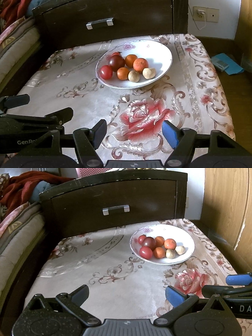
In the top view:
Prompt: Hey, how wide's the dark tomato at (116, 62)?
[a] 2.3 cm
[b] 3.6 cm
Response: b

